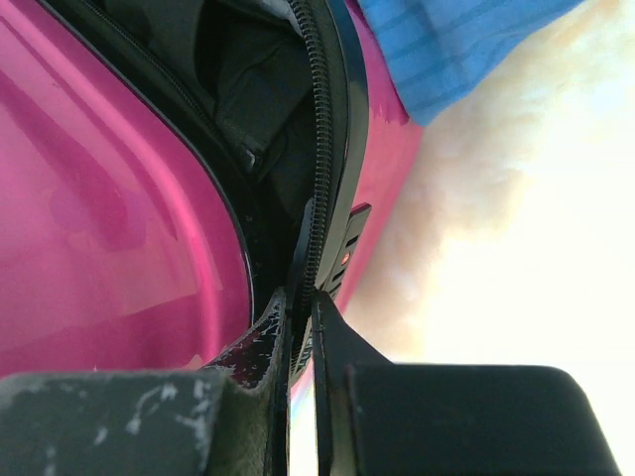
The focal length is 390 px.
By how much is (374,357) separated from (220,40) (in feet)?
0.482

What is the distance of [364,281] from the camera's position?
0.825ft

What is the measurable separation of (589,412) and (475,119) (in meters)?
0.188

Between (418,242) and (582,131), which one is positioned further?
(418,242)

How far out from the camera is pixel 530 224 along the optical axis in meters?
0.193

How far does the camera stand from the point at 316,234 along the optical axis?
0.125 m

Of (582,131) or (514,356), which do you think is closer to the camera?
(582,131)

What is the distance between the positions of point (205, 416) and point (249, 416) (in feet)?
0.039

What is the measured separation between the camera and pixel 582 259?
7.23 inches

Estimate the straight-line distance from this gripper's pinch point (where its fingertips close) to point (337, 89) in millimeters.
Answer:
74

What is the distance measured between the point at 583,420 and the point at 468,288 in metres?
0.195

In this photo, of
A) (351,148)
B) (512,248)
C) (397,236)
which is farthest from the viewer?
(397,236)

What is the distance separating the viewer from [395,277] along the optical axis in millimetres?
239

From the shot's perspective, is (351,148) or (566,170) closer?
(351,148)

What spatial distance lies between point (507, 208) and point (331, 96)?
0.124 metres

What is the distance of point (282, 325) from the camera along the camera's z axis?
10.6 cm

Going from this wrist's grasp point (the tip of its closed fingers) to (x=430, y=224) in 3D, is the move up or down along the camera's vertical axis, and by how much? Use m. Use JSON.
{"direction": "up", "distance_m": 0.030}

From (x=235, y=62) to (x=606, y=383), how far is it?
23.1 cm

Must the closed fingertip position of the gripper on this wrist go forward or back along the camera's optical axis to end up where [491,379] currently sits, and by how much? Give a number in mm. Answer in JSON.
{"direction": "back", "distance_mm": 115}

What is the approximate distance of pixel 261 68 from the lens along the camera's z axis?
0.532 feet

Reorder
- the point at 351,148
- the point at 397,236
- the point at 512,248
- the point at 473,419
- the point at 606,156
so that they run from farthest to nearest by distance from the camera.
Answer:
1. the point at 397,236
2. the point at 512,248
3. the point at 606,156
4. the point at 351,148
5. the point at 473,419

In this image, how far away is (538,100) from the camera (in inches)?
7.06

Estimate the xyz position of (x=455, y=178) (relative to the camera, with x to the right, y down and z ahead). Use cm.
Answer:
(7.4, -3.3, 20.7)

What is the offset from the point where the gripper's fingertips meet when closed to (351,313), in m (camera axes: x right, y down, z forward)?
(0.027, 0.029, 0.114)

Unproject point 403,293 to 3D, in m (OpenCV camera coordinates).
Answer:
(0.053, 0.032, 0.239)

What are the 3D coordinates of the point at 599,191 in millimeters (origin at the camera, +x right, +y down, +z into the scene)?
(128, -22, 174)

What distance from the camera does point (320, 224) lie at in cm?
12.4
